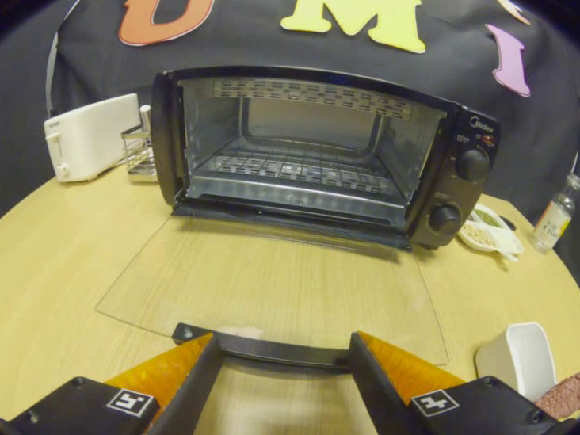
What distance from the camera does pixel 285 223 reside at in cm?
28.3

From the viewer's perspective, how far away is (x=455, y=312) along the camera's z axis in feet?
0.67

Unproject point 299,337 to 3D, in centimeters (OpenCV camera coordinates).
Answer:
(0.7, 10.1, 16.9)

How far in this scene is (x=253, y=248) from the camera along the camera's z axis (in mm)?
263

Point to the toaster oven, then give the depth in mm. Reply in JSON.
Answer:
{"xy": [320, 154], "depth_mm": 420}

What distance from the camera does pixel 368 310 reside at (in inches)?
7.96

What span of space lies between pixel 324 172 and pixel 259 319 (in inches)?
9.46

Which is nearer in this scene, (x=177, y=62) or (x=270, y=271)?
(x=270, y=271)

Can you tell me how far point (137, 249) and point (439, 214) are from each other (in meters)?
0.33

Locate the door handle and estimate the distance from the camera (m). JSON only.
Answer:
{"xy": [269, 350], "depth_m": 0.141}

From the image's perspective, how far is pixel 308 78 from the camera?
0.618 ft

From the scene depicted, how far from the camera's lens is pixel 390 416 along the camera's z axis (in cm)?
6.0

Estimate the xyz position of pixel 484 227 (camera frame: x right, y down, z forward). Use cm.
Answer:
(33.1, 0.8, 34.0)

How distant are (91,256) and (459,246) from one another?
477mm

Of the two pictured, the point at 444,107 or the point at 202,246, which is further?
the point at 202,246

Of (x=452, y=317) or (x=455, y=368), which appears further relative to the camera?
(x=452, y=317)

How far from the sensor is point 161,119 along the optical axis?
22.1cm

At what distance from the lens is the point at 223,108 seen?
0.34m

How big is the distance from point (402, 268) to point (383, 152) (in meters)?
0.23
